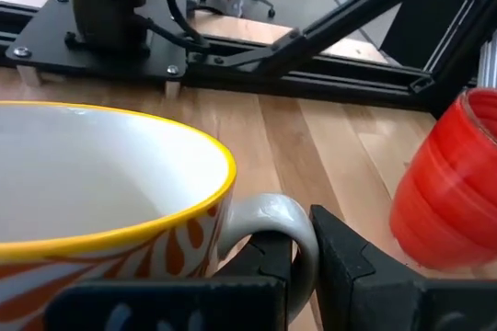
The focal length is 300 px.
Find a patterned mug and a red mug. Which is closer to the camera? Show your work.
Patterned mug: at (106, 180), depth ≈ 12.3 cm
Red mug: at (480, 205), depth ≈ 15.2 cm
Compare the depths: 12.3 < 15.2
Answer: patterned mug
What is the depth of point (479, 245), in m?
0.167
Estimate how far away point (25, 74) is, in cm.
22.7
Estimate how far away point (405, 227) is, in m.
0.204
